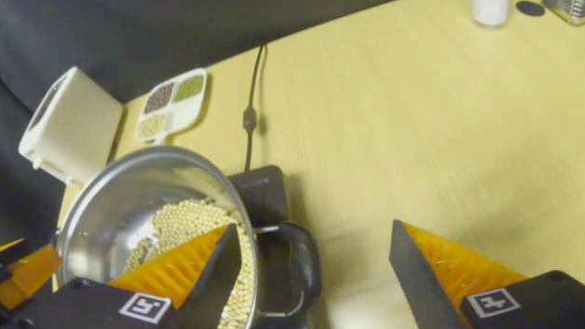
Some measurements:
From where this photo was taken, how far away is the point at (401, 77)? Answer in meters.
0.373 m
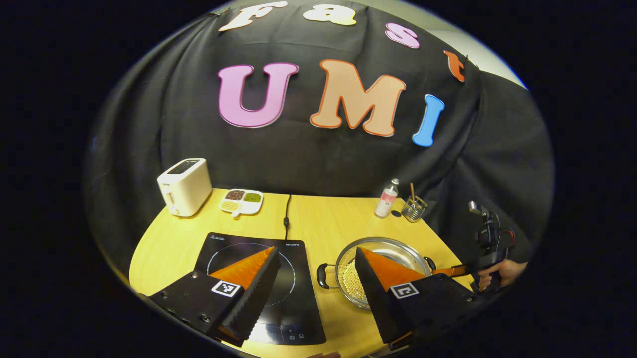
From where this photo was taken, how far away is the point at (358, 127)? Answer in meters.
0.565 m
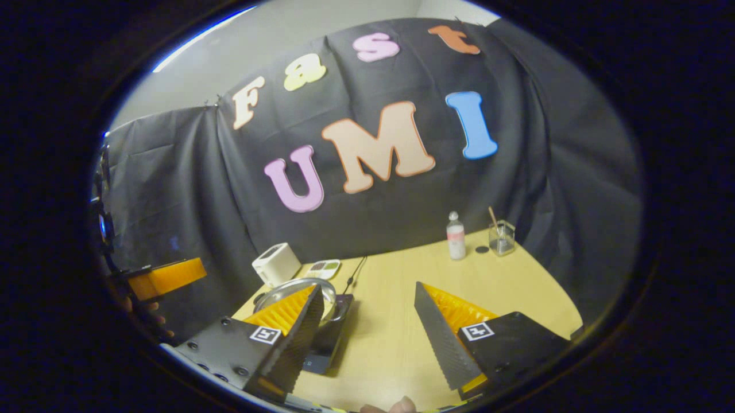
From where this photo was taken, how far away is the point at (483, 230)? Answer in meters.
0.749 m
